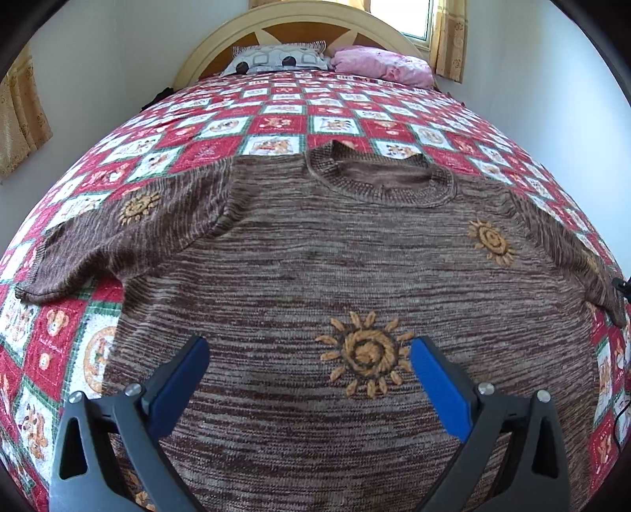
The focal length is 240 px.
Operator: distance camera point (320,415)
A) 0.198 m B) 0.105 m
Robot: B) 0.105 m
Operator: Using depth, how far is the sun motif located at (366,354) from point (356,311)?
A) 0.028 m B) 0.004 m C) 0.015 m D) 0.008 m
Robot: A) 0.028 m
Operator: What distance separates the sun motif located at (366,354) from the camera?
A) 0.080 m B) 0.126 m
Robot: B) 0.126 m
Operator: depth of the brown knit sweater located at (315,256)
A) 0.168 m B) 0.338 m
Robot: A) 0.168 m
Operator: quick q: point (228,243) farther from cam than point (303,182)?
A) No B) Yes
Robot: A) No
